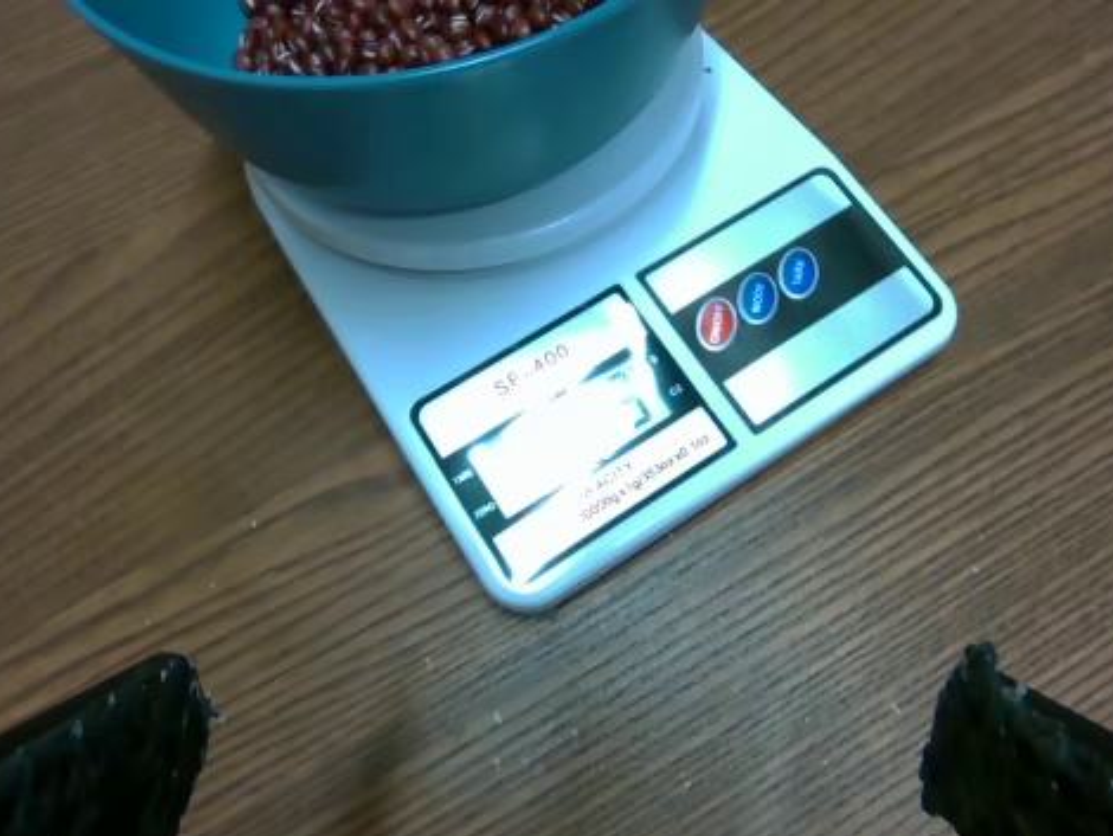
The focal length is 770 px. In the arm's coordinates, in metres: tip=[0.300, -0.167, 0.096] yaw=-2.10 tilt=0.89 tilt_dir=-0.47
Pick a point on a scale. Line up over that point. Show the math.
Scale: at (616, 330)
Going straight down, the gripper lands at: (604, 742)
Error right in the picture ~ 0.005 m
Error up in the picture ~ 0.104 m
Picture right, in the arm's axes = (cos(yaw), sin(yaw)) = (cos(-2.10), sin(-2.10)) = (-0.505, -0.863)
Picture up, in the arm's axes = (-sin(yaw), cos(yaw)) = (0.863, -0.505)
Move = error right * picture right + error up * picture up = 0.005 * (-0.505, -0.863) + 0.104 * (0.863, -0.505) = (0.087, -0.057) m
New position = tip + move = (0.300, -0.167) + (0.087, -0.057) = (0.387, -0.224) m
Length of the move = sqrt(0.087**2 + (-0.057)**2) = 0.104 m
Lined up already (within 0.02 m)? 0.104 >= 0.02, so no
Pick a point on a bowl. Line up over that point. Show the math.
Bowl: at (439, 138)
Going straight down, the gripper lands at: (604, 742)
Error right in the picture ~ -0.031 m
Error up in the picture ~ 0.112 m
Picture right, in the arm's axes = (cos(yaw), sin(yaw)) = (cos(-2.10), sin(-2.10)) = (-0.505, -0.863)
Picture up, in the arm's axes = (-sin(yaw), cos(yaw)) = (0.863, -0.505)
Move = error right * picture right + error up * picture up = -0.031 * (-0.505, -0.863) + 0.112 * (0.863, -0.505) = (0.112, -0.030) m
New position = tip + move = (0.300, -0.167) + (0.112, -0.030) = (0.412, -0.197) m
Length of the move = sqrt(0.112**2 + (-0.030)**2) = 0.116 m
Lined up already (within 0.02 m)? 0.116 >= 0.02, so no
